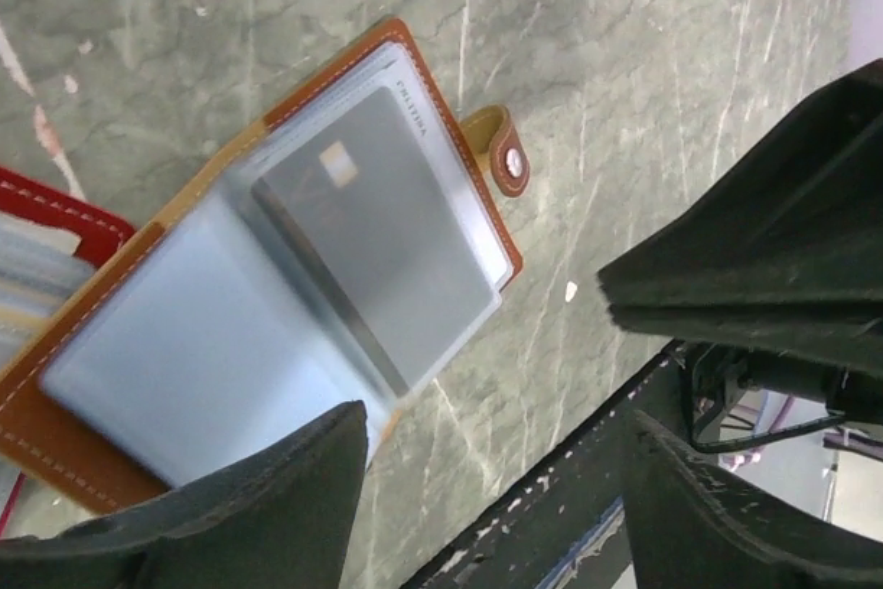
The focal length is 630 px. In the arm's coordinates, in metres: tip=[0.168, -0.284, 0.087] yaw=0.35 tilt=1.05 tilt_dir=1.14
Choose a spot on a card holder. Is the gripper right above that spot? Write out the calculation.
Card holder: at (22, 423)
Going straight down, the gripper lands at: (331, 371)
Error right in the picture ≈ -0.079 m
Error up in the picture ≈ 0.008 m (measured in the arm's xy plane; from this camera angle, the point appears below the landing spot)
Picture right, in the arm's axes = (cos(yaw), sin(yaw)) = (cos(0.35), sin(0.35)) = (0.939, 0.343)
Picture up, in the arm's axes = (-sin(yaw), cos(yaw)) = (-0.343, 0.939)
Move = error right × picture right + error up × picture up = -0.079 × (0.939, 0.343) + 0.008 × (-0.343, 0.939) = (-0.077, -0.020) m
Target = tip + move = (0.168, -0.284) + (-0.077, -0.020) = (0.091, -0.304) m
Distance to move = √((-0.077)² + (-0.020)²) = 0.080 m
Lined up (within 0.02 m)? 0.080 ≥ 0.02, so no
